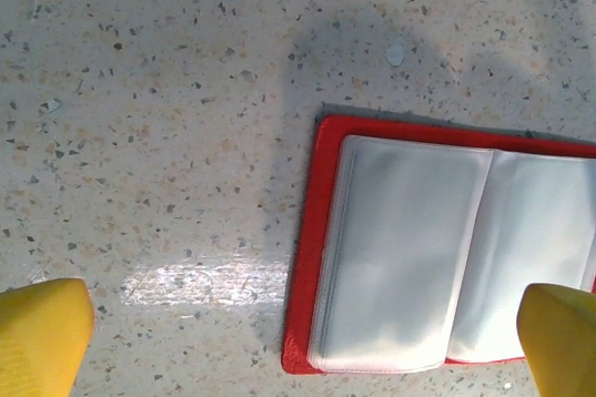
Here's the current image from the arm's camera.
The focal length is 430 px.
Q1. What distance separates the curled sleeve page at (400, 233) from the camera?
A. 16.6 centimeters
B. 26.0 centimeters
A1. A. 16.6 centimeters

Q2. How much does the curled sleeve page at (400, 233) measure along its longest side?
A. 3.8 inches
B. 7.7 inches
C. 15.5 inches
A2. A. 3.8 inches

